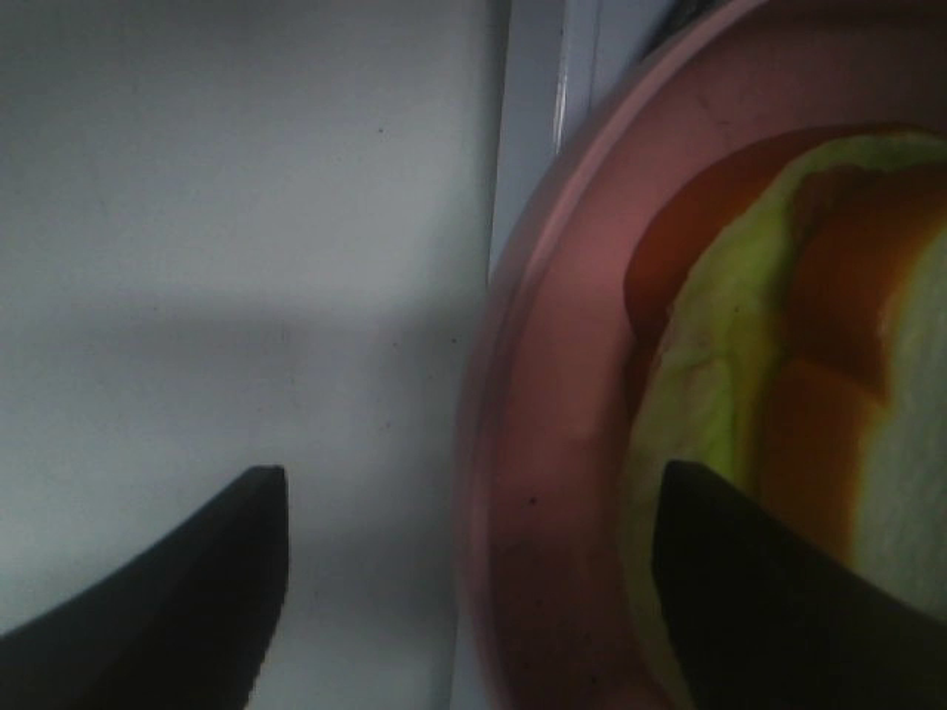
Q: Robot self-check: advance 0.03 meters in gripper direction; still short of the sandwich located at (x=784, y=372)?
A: yes
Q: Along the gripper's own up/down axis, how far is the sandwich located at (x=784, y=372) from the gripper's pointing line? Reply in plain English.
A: According to the wrist camera, the sandwich located at (x=784, y=372) sits relative to the claw's center line at 0.005 meters up.
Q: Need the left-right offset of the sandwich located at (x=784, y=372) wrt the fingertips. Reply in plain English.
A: The arm's lateral step to align the jaws with the sandwich located at (x=784, y=372) is 0.069 meters to the right.
